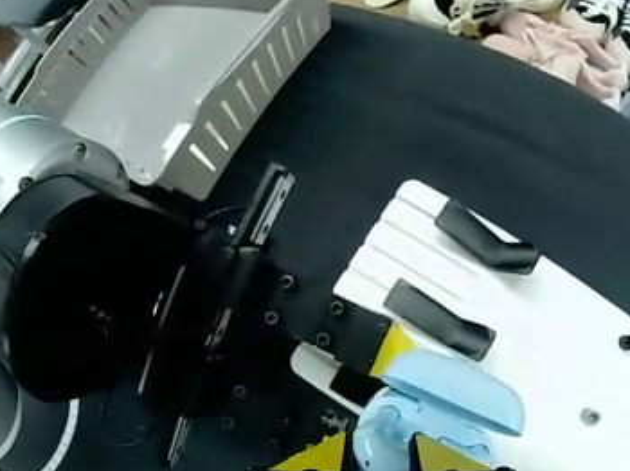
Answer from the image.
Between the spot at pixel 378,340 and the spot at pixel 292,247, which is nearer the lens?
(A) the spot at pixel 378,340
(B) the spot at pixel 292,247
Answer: (A) the spot at pixel 378,340
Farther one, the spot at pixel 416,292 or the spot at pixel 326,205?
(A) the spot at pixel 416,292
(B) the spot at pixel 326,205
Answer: (B) the spot at pixel 326,205
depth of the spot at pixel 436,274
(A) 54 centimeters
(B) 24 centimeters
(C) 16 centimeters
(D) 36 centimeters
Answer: (B) 24 centimeters
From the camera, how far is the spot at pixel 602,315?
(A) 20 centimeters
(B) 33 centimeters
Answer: (A) 20 centimeters
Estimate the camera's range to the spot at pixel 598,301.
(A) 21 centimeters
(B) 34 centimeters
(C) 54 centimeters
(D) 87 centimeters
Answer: (A) 21 centimeters
